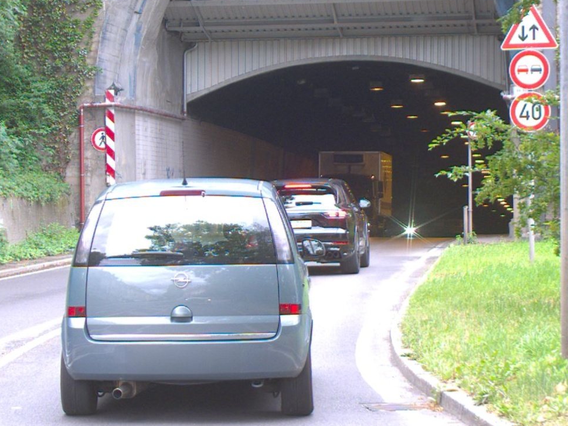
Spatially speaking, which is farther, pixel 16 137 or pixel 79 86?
pixel 79 86

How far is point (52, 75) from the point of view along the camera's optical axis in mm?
51575

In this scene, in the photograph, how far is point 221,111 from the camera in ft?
211

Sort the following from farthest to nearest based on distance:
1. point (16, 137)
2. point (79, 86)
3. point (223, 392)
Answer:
point (79, 86) > point (16, 137) > point (223, 392)

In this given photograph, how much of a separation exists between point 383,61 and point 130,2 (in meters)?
13.0

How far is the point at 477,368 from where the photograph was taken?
15.4 m

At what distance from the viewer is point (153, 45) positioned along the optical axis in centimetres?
5382

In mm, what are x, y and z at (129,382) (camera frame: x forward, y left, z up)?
(12341, 952, -1035)

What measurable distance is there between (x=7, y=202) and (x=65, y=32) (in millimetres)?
9742

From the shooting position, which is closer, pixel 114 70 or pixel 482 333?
pixel 482 333

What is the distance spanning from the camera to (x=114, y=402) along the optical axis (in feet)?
42.3

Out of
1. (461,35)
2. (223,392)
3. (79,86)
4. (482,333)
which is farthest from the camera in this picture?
(461,35)

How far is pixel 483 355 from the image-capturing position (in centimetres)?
1560

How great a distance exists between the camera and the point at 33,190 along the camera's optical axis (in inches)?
1788

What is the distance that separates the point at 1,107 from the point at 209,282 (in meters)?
40.8

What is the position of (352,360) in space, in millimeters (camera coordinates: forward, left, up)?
(17994, -613, -1303)

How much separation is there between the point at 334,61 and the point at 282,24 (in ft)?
9.31

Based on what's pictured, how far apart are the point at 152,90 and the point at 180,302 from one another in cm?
4206

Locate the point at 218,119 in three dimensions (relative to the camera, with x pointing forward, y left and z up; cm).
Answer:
(6352, 208, 294)

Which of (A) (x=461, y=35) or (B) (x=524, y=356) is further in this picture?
(A) (x=461, y=35)

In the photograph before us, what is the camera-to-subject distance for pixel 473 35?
59.0 meters

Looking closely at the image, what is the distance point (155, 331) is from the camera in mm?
12363

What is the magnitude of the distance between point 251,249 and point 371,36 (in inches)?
1859
